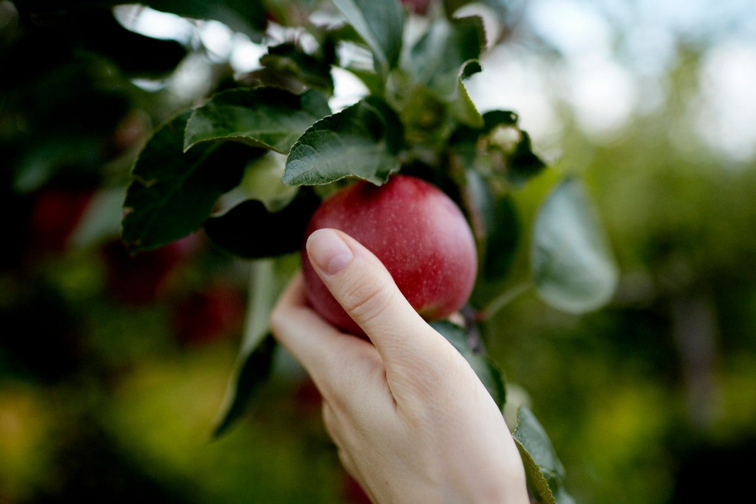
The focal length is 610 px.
**Question:** What's the overall length of the leaf at <254, 338>?
**Answer:** 0.078 m

